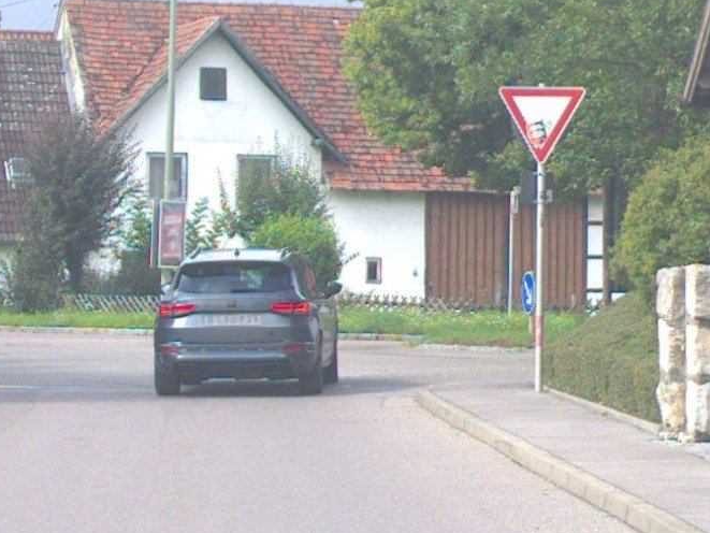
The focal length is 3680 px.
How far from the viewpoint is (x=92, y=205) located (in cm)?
7555

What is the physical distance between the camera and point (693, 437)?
27904mm

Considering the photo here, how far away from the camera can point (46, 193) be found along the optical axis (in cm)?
7695

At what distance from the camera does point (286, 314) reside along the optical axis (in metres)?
39.1

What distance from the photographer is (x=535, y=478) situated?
994 inches

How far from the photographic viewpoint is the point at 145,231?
248 feet

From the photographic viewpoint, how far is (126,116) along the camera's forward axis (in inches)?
3028
